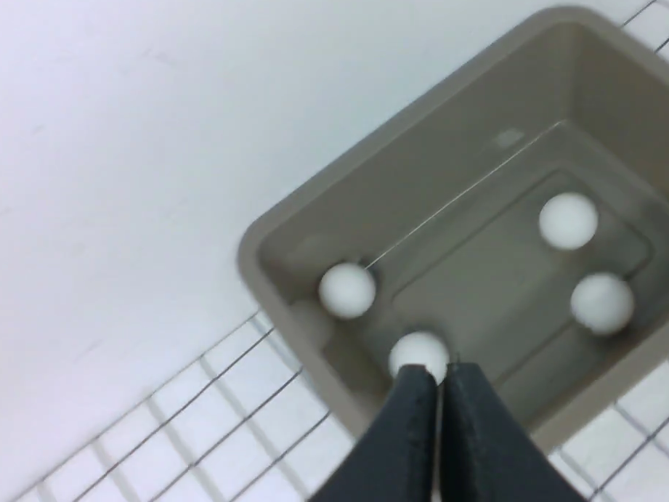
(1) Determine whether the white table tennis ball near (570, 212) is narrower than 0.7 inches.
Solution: nope
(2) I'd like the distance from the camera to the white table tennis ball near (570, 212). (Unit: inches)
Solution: 17.9 inches
